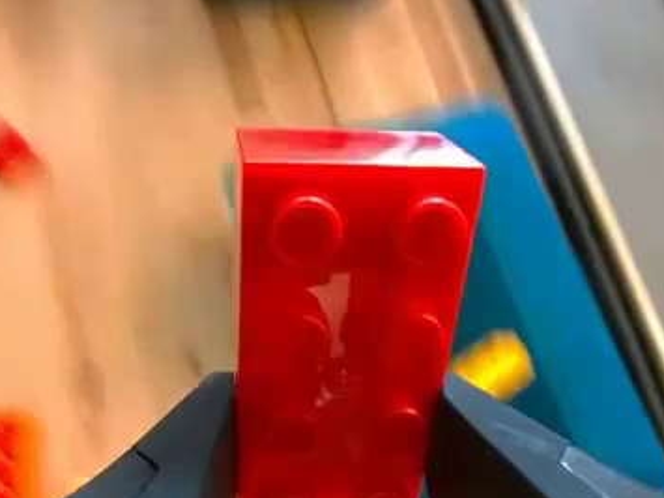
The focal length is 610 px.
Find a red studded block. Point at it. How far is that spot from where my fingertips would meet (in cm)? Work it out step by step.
Where the fingertips would meet: at (344, 408), depth ≈ 10.9 cm
Red studded block: at (356, 199), depth ≈ 7.9 cm
Ahead = object depth − fingertip depth = 7.9 − 10.9 = -3.0 cm
Right of the fingertips ≈ -0.1 cm
Down from the fingertips ≈ -3.2 cm
Total distance = √(ahead² + right² + down²) = √((-3.0)² + (-0.1)² + (-3.2)²) = 4.4 cm
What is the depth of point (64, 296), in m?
0.397
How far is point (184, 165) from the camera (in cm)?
42.9
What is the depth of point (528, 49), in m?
0.462
